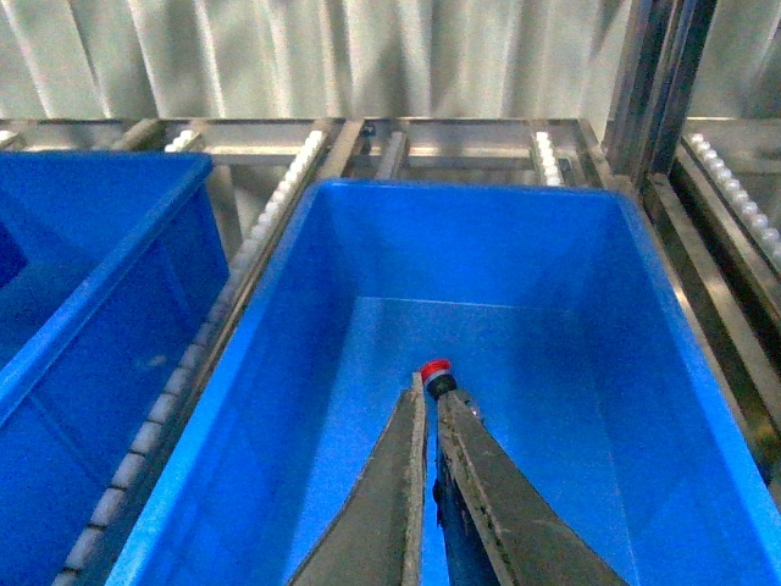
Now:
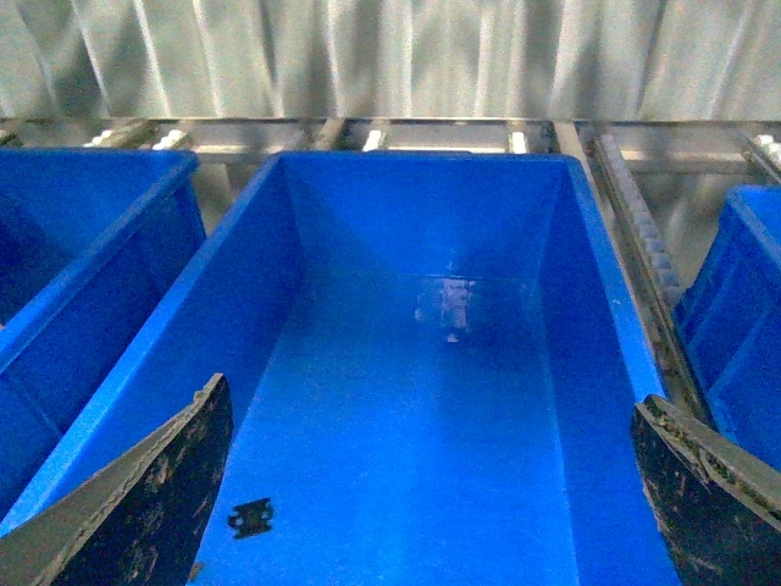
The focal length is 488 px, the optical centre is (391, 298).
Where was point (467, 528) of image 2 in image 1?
hidden
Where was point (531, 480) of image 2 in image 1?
hidden
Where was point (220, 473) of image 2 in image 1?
on the gripper
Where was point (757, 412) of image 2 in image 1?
out of view
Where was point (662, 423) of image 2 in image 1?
on the gripper
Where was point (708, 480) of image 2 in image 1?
on the gripper
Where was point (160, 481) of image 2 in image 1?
on the gripper
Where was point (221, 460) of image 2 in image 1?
on the gripper
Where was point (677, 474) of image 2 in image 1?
on the gripper
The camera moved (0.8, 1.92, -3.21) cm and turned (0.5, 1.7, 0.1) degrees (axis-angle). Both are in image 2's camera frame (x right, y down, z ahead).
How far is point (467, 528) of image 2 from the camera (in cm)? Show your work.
Match in image 1: hidden, so can't triangulate
Estimated depth ≈ 40.4 cm
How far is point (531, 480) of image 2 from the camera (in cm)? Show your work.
Match in image 1: hidden, so can't triangulate
Estimated depth ≈ 43.8 cm
